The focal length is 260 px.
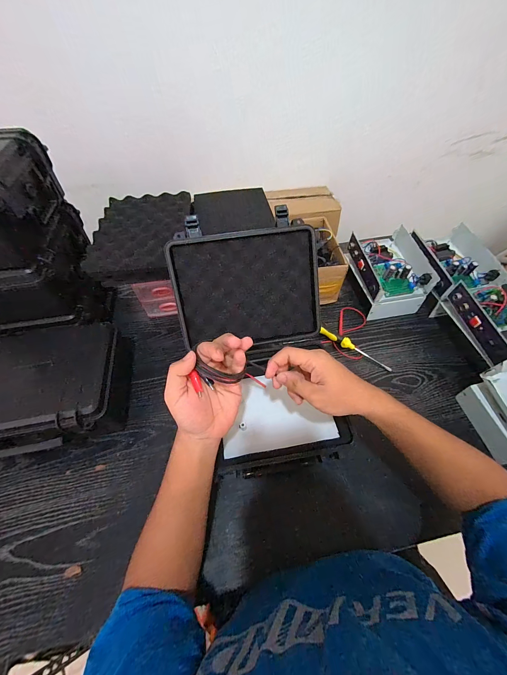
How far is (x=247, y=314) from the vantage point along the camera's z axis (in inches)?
21.10

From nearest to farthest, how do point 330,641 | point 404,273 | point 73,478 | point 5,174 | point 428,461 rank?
1. point 330,641
2. point 428,461
3. point 5,174
4. point 73,478
5. point 404,273

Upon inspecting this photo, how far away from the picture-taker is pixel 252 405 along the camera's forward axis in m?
0.49

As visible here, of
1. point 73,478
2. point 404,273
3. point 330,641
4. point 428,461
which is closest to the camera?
point 330,641

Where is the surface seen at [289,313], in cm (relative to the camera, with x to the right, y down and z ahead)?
(7.6, -4.9, 54.0)

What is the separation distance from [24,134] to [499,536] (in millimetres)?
935

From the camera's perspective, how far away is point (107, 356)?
0.52 m

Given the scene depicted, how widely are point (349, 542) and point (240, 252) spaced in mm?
545

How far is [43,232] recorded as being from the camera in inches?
19.77

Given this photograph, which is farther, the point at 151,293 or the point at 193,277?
the point at 151,293

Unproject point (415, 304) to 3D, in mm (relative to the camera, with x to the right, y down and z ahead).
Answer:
(422, -87, 674)

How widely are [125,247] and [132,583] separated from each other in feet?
1.80

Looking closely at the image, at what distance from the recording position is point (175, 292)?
50.7 cm

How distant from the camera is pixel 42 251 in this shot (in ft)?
1.65

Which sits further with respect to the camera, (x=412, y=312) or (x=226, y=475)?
(x=412, y=312)

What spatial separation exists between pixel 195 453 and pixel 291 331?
1.016 ft

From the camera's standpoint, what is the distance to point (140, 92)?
83.6 centimetres

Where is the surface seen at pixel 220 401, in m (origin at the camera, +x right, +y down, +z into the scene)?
(-0.043, 0.082, 0.338)

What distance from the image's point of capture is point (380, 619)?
0.24 meters

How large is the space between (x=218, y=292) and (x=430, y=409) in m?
0.52

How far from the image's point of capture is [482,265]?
672 millimetres

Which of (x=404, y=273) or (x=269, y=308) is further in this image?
(x=404, y=273)

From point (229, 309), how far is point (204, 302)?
0.167 feet
